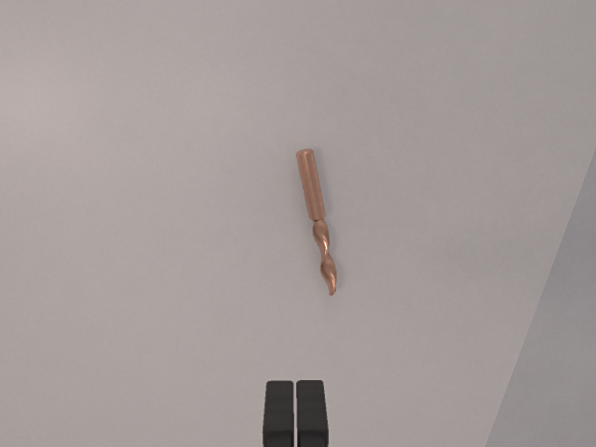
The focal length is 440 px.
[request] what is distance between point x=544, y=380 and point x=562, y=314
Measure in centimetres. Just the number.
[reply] 5.5
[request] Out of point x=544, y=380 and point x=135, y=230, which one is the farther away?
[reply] point x=544, y=380
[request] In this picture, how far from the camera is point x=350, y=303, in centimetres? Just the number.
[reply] 28.4
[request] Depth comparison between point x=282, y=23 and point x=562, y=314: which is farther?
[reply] point x=562, y=314
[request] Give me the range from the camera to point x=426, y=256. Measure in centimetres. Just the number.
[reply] 27.6
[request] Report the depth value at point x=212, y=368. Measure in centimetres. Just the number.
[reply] 29.4
